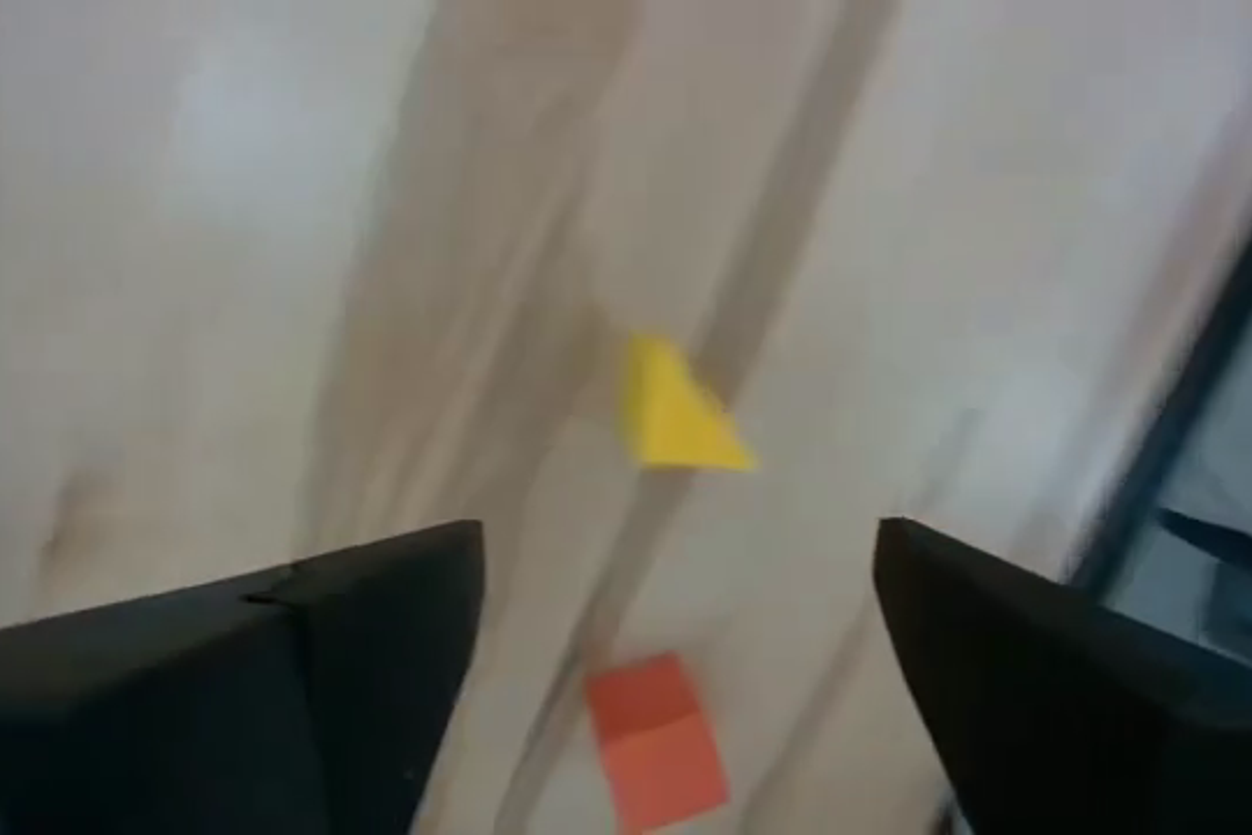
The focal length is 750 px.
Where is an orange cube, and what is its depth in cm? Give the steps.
Position in the image: (652, 741)
Endpoints: (600, 758), (711, 726)
Size in the image = sqrt((711 - 600)^2 + (758 - 726)^2) = 116 px
Physical size ≈ 3.0 cm
Distance from the camera = focal length * physical size / size in the image = 750 * 3.0 / 116 = 19.4 cm
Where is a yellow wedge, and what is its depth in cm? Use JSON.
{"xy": [678, 411], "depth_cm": 17.6}
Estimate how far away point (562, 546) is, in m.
0.211
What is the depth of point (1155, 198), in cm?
21.7
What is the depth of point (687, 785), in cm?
20.1
